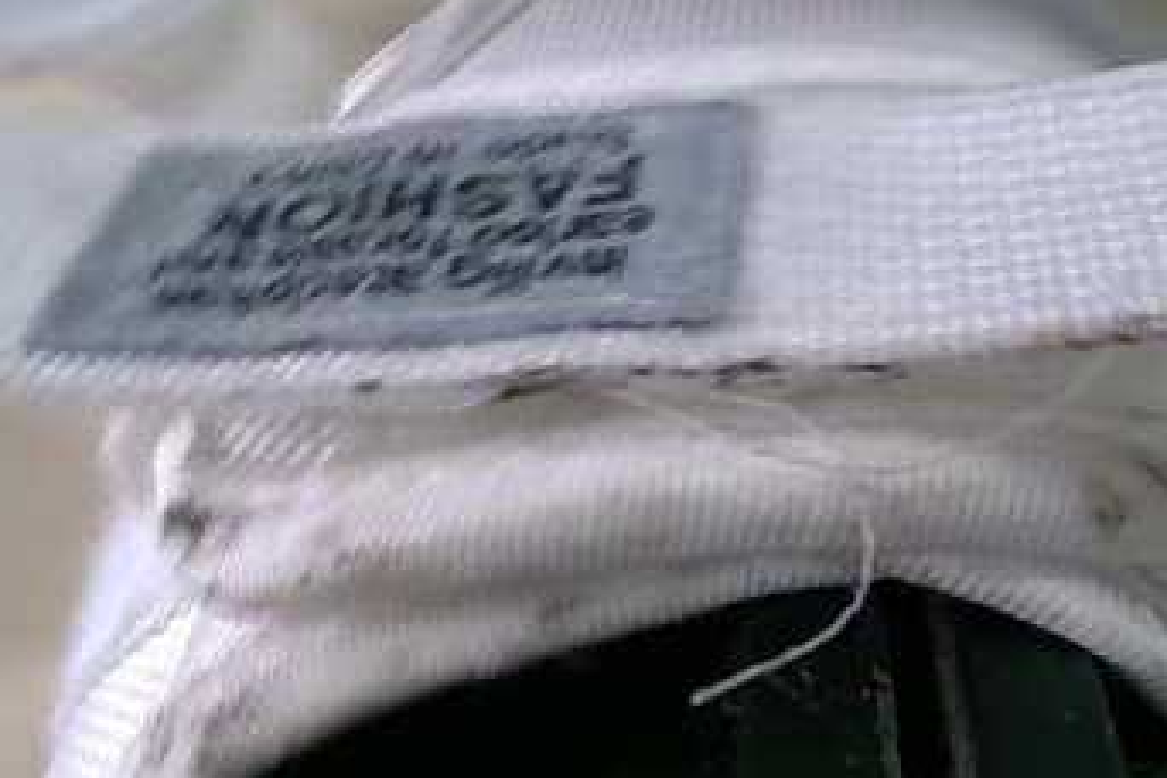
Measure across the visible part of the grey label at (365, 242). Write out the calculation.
Physical span ≈ 3.5 cm
Edge pixels: (66, 269), (746, 209)
Span in the image = √((746 - 66)² + (269 - 209)²) = 683 px
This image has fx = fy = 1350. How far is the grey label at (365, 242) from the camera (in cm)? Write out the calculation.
Distance from the camera = focal length × physical span / span in the image = 1350 × 3.5 / 683 = 6.9 cm
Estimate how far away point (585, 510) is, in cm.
6.1
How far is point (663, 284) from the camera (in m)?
0.063
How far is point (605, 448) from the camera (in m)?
0.062
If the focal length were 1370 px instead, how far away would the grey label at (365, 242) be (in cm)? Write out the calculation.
Distance from the camera = focal length × physical span / span in the image = 1370 × 3.5 / 683 = 7.0 cm
